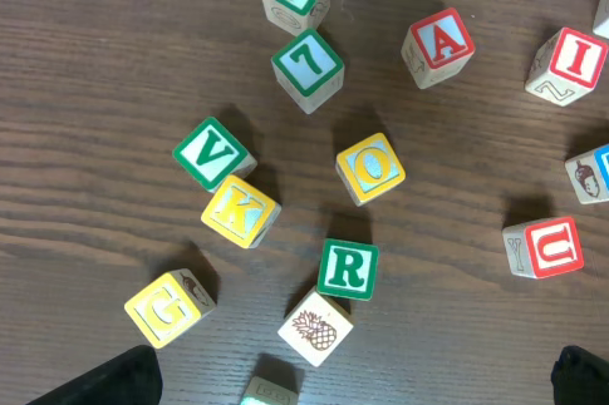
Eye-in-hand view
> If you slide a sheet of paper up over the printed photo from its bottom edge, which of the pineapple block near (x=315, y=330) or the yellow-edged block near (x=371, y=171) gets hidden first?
the pineapple block
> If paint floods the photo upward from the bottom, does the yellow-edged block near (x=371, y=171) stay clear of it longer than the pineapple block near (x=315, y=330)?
yes
